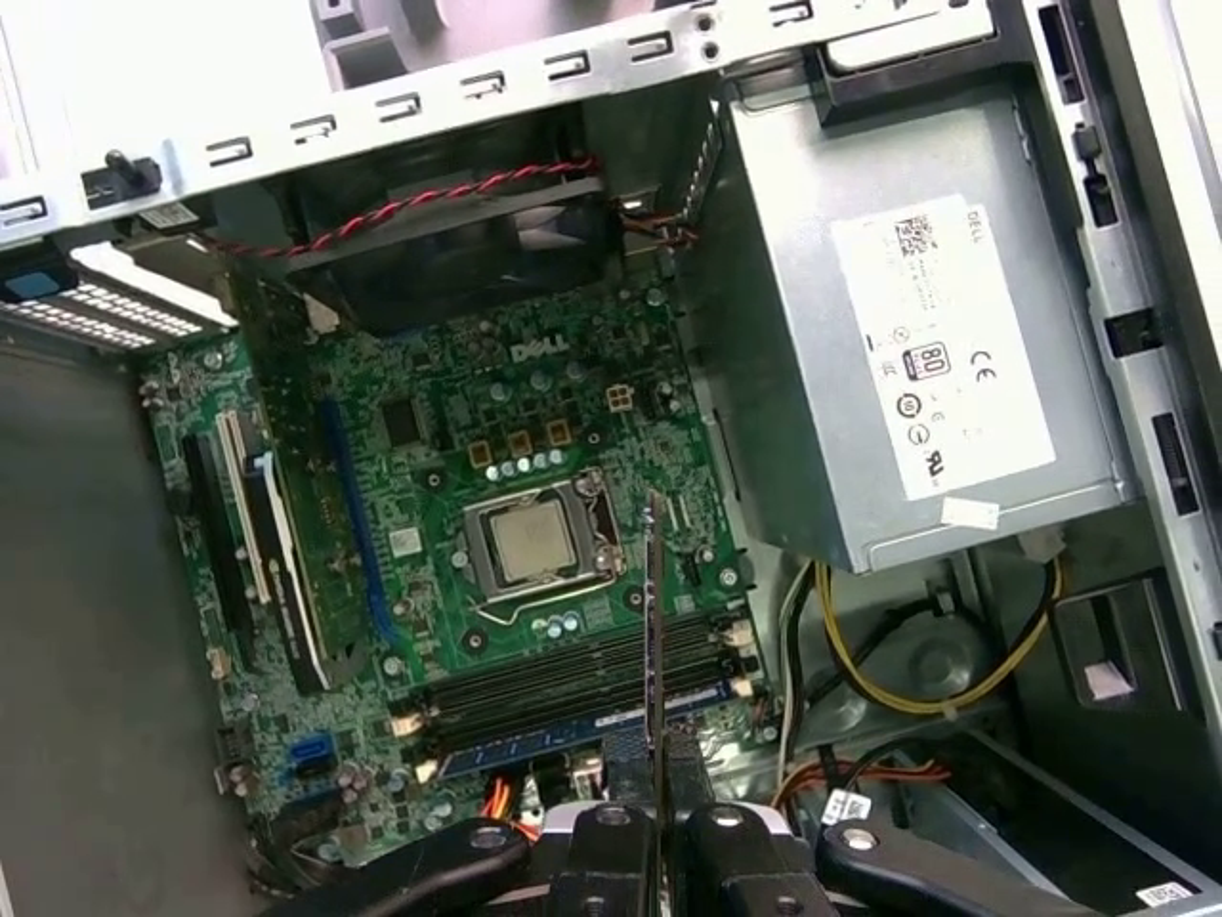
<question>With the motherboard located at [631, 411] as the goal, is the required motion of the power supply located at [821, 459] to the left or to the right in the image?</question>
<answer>left</answer>
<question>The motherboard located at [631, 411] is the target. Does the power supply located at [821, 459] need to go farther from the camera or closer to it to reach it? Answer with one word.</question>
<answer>farther</answer>
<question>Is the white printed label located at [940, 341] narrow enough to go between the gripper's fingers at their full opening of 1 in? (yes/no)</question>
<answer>no</answer>
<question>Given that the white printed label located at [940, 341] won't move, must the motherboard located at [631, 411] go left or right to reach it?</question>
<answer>right</answer>
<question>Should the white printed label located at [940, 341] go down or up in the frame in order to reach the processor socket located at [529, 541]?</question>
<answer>down</answer>
